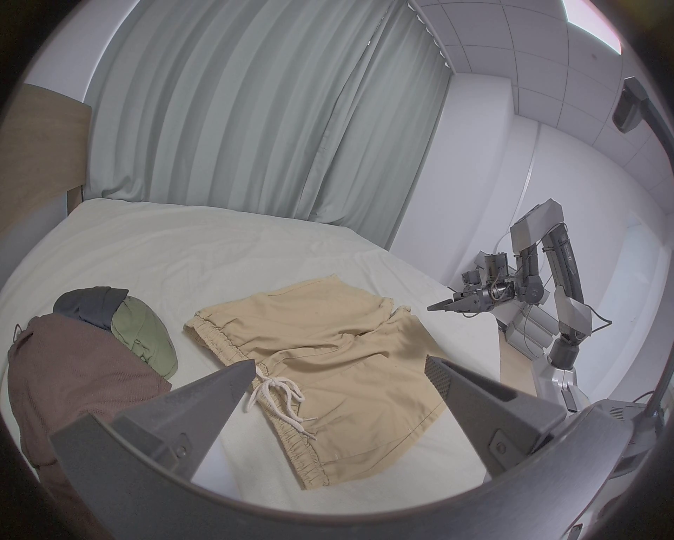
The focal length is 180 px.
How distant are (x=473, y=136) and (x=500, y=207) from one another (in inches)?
36.68

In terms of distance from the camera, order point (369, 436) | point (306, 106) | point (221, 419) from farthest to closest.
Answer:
point (306, 106) → point (369, 436) → point (221, 419)

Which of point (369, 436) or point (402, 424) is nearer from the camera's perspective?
point (369, 436)

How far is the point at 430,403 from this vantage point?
0.252 metres

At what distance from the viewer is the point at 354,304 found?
490 mm

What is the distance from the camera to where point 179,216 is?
63.0 centimetres

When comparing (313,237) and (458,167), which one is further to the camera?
(458,167)

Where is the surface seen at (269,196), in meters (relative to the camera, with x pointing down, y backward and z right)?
(-0.512, -1.161, -0.460)

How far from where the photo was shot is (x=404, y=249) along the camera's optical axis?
2.274 metres

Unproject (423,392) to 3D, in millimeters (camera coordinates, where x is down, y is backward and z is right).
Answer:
(219, -273, 157)

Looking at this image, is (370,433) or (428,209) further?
(428,209)

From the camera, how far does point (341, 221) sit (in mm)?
1673

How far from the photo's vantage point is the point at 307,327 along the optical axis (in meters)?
0.346

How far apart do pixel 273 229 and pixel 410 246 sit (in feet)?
6.054

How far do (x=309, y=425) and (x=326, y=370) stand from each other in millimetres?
97

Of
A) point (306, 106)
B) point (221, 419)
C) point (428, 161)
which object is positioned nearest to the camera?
point (221, 419)

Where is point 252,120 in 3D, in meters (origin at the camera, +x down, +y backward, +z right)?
(-0.850, -0.794, -0.479)

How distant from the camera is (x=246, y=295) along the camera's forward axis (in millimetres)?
382

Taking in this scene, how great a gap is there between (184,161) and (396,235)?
7.352 feet

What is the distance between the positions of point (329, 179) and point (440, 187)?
1457 mm

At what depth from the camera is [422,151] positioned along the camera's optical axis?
5.888 ft

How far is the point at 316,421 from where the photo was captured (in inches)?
7.56

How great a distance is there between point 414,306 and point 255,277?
1.775 ft
